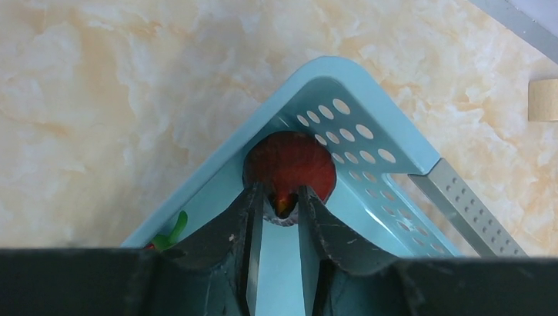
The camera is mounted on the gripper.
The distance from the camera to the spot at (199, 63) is 0.192 metres.
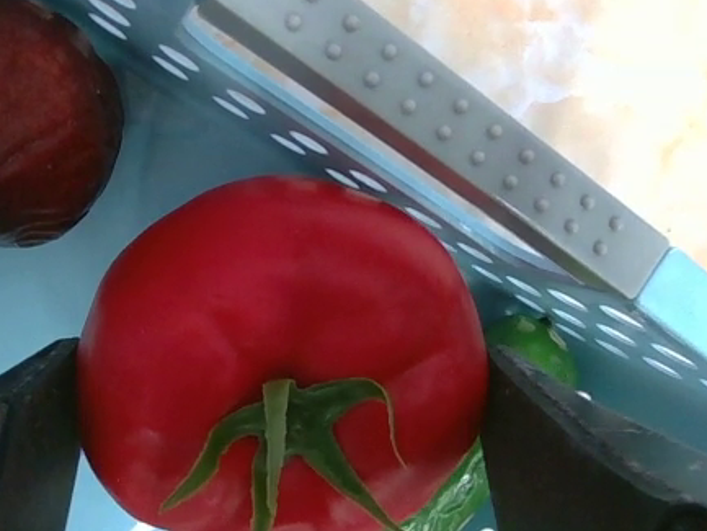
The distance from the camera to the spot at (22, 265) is 0.161 metres.
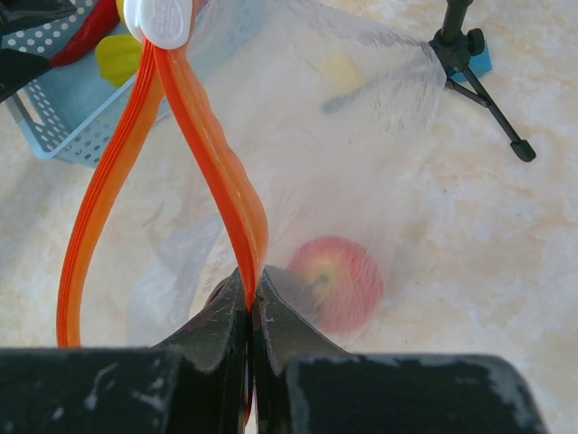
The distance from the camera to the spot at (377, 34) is 0.421 metres.
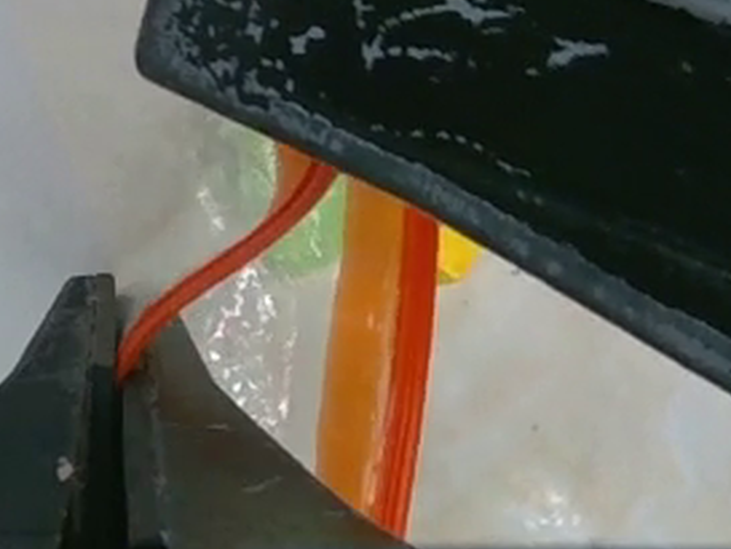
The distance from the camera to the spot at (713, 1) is 0.088 metres.
